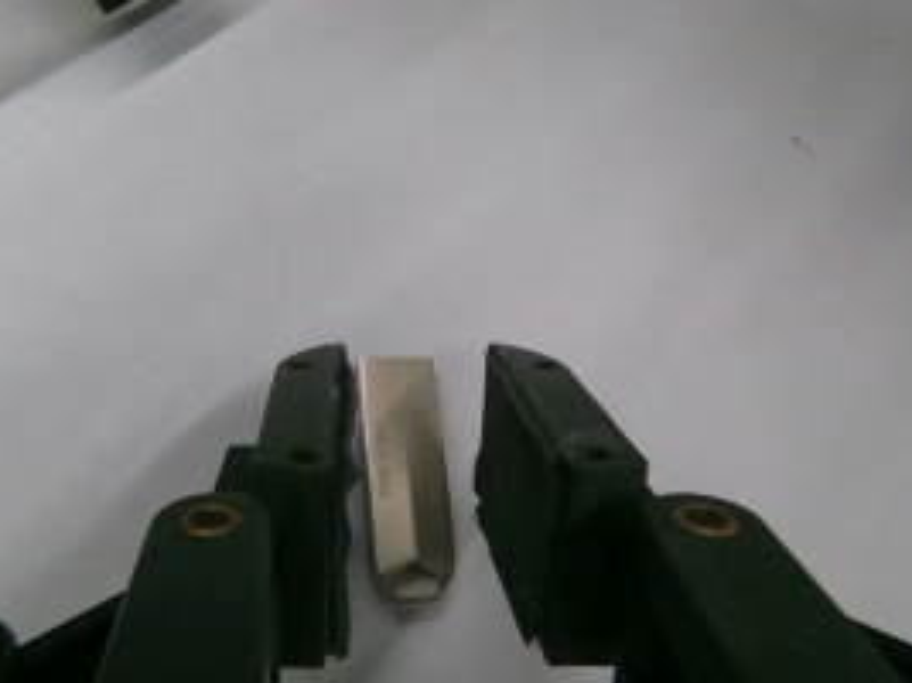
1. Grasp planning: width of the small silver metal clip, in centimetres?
1.1 centimeters
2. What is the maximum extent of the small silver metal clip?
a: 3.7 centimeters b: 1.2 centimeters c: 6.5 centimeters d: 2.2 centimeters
a
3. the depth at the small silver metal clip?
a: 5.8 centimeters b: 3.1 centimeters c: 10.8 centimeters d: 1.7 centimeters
c
